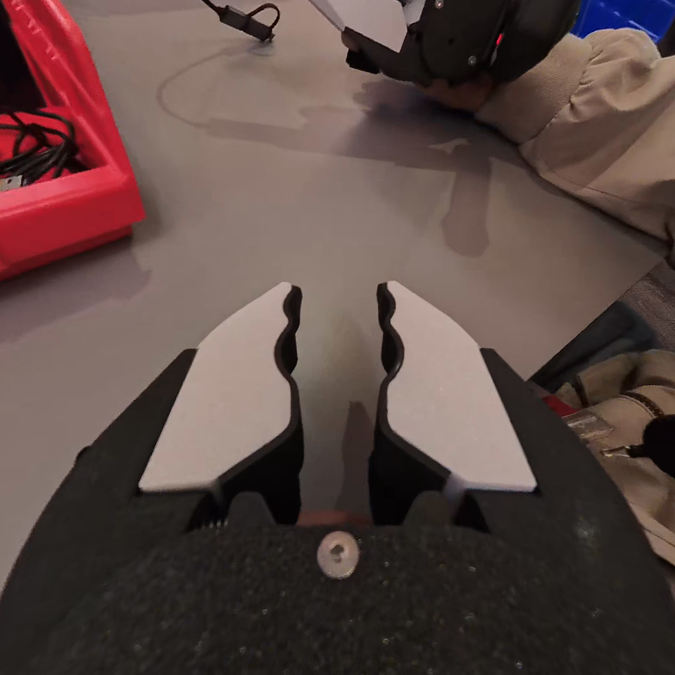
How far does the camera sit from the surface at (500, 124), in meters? approximately 0.298 m
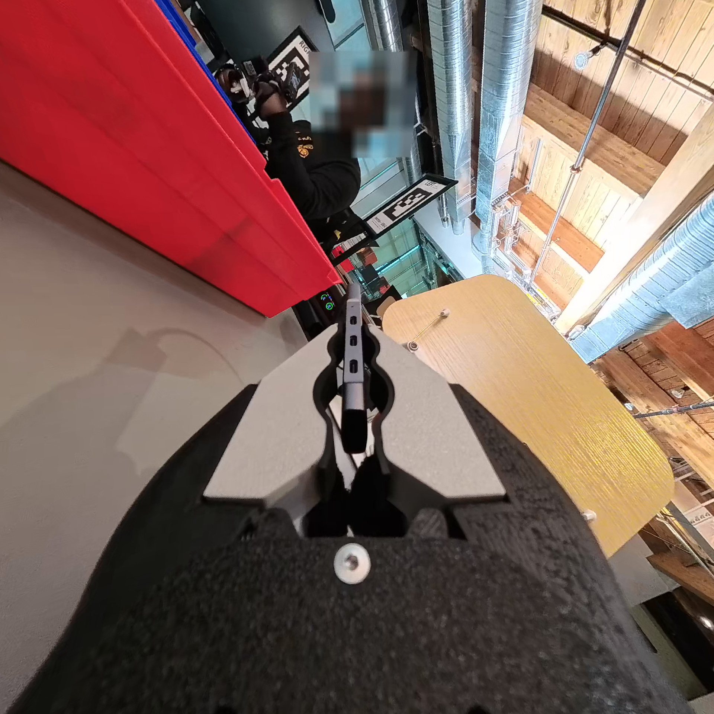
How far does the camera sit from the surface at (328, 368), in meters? approximately 0.102 m
